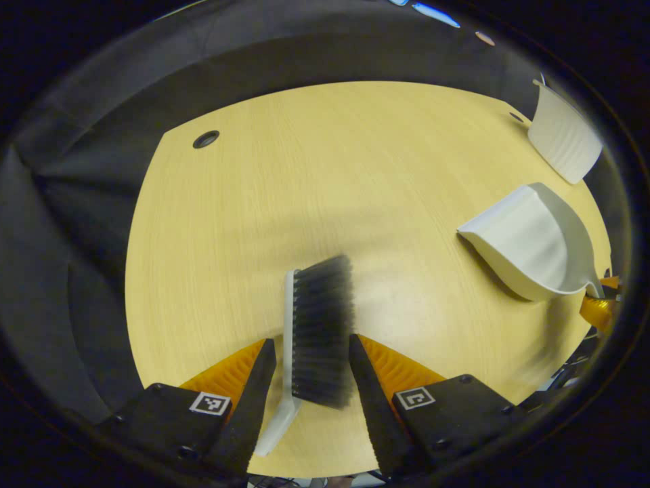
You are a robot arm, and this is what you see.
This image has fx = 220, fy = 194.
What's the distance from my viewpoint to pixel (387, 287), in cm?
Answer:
19.9 centimeters
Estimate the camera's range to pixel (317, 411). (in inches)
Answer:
5.5 inches
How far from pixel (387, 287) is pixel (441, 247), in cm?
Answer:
8.0 centimeters
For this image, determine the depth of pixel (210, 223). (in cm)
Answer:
24.1 centimeters
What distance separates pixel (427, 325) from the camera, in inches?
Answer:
7.1 inches
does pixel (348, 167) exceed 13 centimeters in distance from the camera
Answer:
Yes
